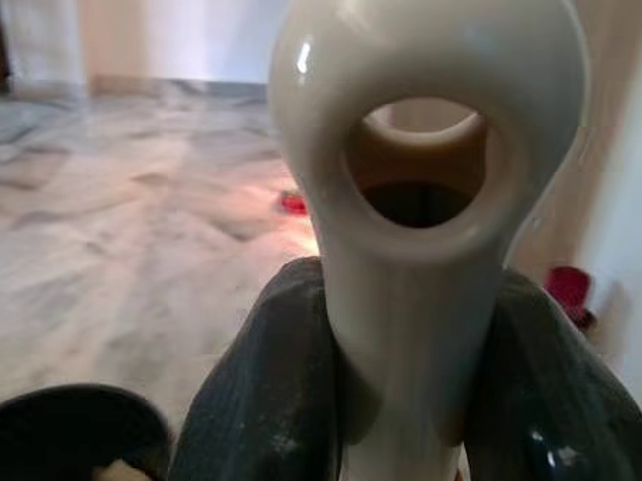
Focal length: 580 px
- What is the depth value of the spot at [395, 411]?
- 75mm
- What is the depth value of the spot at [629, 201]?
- 989mm
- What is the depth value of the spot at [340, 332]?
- 70mm
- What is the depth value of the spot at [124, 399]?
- 786mm
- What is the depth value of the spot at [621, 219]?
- 1017mm
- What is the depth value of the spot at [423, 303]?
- 63mm
